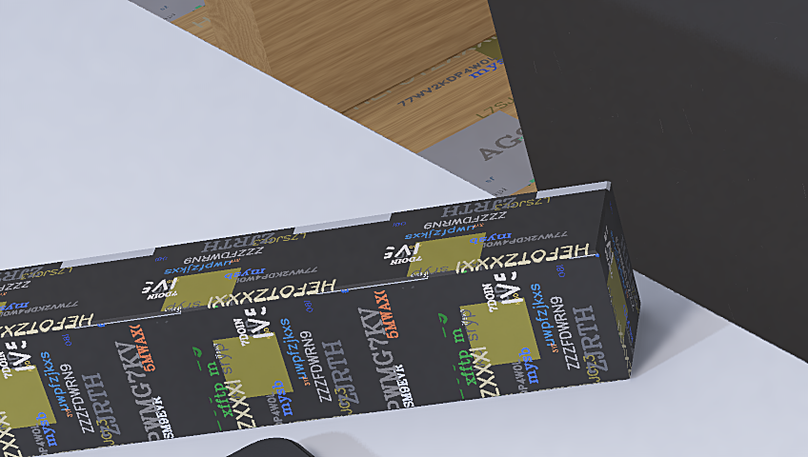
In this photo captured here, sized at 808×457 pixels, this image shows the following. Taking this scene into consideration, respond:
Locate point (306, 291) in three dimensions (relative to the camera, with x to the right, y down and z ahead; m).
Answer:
(-0.027, 0.017, 0.810)

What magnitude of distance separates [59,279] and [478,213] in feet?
0.412

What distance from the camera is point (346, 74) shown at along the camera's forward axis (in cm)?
290.4

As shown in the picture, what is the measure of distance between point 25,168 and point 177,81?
0.221 ft

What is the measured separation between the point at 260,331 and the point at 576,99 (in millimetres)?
505

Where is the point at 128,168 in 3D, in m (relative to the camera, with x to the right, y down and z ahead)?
(-0.094, -0.021, 1.003)

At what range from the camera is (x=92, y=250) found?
3.139 ft

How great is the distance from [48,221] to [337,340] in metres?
0.198

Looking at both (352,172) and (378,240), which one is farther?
(352,172)

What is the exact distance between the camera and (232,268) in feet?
2.730

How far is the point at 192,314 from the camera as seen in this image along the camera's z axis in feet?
2.686

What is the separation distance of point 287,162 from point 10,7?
8.75 inches

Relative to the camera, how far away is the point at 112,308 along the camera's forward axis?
82.9 centimetres

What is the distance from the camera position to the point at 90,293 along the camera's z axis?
0.840 metres

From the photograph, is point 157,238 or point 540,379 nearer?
point 540,379

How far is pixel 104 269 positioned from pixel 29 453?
0.189 ft

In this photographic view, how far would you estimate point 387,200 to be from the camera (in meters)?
0.936

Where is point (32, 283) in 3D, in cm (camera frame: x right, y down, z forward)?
(-10.8, 1.6, 85.5)

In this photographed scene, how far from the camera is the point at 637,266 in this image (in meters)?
1.326

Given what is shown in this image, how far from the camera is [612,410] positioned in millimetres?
798
